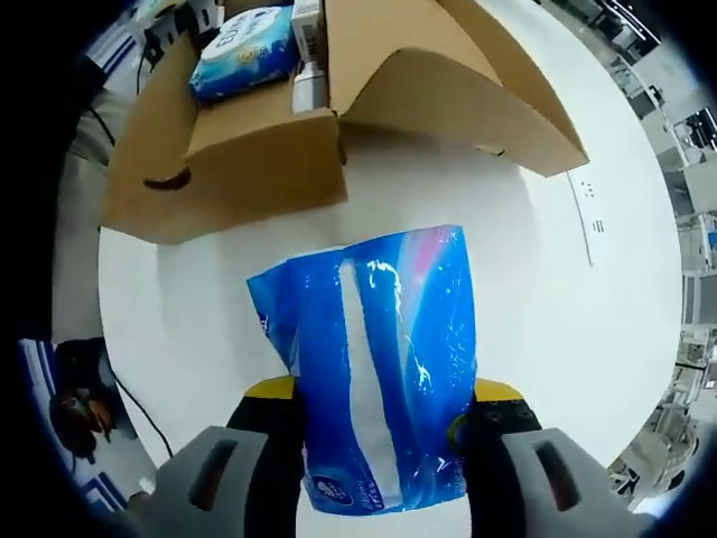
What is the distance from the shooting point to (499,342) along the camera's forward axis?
156mm

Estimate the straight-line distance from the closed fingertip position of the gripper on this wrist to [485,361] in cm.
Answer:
7.4

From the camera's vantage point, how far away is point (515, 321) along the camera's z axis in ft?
0.52

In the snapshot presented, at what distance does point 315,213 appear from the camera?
15.2cm

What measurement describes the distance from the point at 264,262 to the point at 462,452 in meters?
0.16

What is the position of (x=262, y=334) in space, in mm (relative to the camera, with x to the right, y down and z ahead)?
(-79, 42, 145)

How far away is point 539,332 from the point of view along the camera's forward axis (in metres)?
0.16

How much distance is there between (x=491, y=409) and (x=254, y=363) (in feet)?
0.49

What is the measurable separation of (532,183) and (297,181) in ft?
0.62

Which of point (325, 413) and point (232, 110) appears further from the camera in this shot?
point (232, 110)

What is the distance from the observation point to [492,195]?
16.2 centimetres

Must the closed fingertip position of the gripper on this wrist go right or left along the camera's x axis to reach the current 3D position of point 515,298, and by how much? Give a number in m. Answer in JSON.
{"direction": "right", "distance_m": 0.094}

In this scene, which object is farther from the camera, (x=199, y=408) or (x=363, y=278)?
(x=199, y=408)

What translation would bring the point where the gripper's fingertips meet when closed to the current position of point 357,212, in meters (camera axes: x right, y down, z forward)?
(-0.025, -0.096, 0.026)

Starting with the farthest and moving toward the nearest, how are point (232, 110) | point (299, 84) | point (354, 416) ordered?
point (232, 110)
point (299, 84)
point (354, 416)

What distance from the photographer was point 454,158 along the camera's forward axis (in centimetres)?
16.1

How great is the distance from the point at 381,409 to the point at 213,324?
0.14m

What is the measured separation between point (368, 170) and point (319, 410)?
0.486ft

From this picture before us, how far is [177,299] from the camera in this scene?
141 millimetres

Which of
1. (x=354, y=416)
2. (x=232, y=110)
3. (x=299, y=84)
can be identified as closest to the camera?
(x=354, y=416)

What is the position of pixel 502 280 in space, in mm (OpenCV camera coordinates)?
(92, 5, 158)

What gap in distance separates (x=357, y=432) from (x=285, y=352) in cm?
4.2

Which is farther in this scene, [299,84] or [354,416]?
[299,84]

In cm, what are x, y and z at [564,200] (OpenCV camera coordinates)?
(18.0, -7.1, 16.8)

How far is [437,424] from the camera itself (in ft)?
0.23

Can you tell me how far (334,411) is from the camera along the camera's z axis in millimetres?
72

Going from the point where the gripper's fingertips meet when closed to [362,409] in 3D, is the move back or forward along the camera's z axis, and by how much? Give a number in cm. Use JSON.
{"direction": "back", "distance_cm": 5.7}
